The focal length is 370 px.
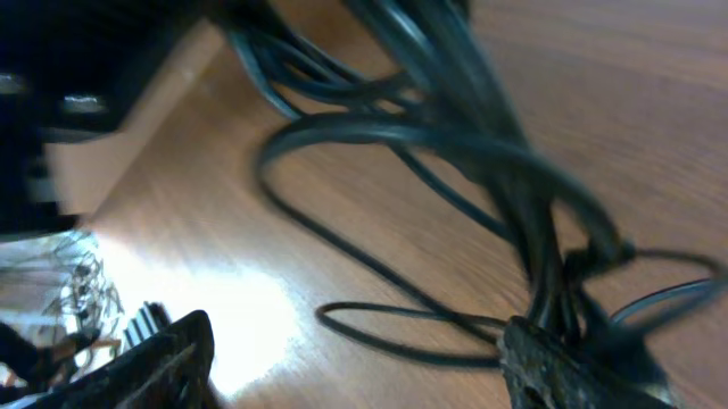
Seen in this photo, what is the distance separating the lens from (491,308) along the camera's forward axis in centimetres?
35.0

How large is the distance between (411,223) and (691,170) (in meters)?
0.257

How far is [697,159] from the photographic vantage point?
31.6 centimetres

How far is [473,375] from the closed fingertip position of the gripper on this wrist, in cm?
29.0

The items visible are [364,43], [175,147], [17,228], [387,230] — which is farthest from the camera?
[175,147]

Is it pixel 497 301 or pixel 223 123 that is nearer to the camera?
pixel 497 301

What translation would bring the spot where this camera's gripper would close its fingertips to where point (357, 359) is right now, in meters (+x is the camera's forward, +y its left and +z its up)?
(0.300, 0.003, -0.134)

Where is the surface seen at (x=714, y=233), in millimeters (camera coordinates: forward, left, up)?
(292, -282, -25)

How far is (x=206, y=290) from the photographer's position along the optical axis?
54.8 cm

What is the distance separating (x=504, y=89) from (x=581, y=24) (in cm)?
10.9

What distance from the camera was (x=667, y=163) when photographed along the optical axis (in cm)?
32.6

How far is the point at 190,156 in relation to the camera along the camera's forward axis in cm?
70.7

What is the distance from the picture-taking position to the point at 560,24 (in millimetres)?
430

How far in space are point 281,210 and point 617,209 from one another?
0.401 metres

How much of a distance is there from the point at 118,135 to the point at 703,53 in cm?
93.6

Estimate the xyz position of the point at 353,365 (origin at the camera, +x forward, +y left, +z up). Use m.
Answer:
(0.395, 0.008, -0.175)

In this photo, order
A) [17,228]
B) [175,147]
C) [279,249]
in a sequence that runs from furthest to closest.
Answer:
[175,147] → [279,249] → [17,228]

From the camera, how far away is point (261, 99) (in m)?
0.664

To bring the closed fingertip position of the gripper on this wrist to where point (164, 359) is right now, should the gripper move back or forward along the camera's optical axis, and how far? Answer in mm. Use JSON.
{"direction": "back", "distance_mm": 24}

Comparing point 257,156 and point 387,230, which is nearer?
point 387,230

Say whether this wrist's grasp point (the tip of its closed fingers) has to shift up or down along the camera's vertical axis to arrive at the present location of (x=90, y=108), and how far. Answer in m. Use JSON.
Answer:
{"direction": "up", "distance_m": 0.063}

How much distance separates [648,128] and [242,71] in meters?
0.666

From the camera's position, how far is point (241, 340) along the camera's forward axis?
481 millimetres

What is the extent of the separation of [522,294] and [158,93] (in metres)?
0.799

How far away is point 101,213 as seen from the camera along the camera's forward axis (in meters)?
0.796

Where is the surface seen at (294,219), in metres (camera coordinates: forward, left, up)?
(0.516, 0.093, -0.024)

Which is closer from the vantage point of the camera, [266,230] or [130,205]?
[266,230]
